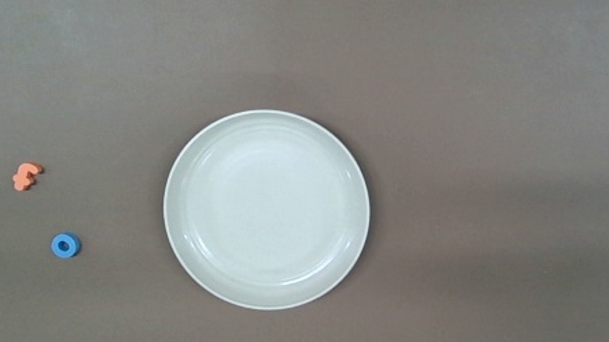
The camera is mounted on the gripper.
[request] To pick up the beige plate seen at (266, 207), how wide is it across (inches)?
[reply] About 7.8 inches.
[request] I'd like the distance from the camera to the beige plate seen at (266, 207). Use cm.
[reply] About 52.6 centimeters.
